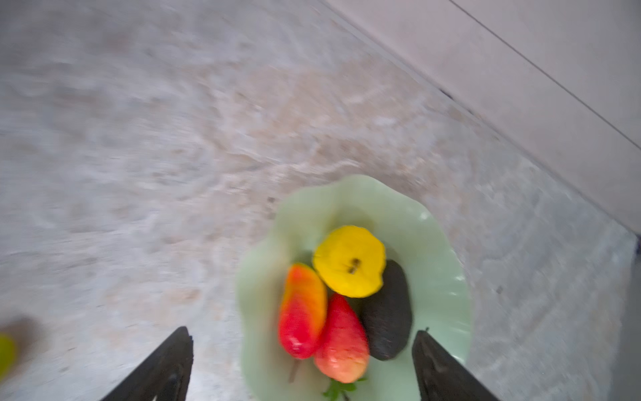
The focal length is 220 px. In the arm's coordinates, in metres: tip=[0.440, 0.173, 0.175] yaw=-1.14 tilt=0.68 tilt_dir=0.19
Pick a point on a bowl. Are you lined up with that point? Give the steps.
Bowl: pixel (434, 267)
Spot straight below the gripper: (284, 292)
Gap right in the image ≈ 0.152 m
Gap up in the image ≈ 0.020 m
Image right, in the arm's axes = (cos(yaw), sin(yaw)) = (cos(-1.14), sin(-1.14)) = (0.418, -0.909)
Image up, in the arm's axes = (-sin(yaw), cos(yaw)) = (0.909, 0.418)
Move = gap right · image right + gap up · image up = 0.152 · (0.418, -0.909) + 0.020 · (0.909, 0.418) = (0.082, -0.130) m
Goal = tip + move = (0.440, 0.173) + (0.082, -0.130) = (0.522, 0.043) m
Distance to move = √(0.082² + (-0.130)²) = 0.154 m
Lined up (within 0.02 m)? 0.154 ≥ 0.02, so no
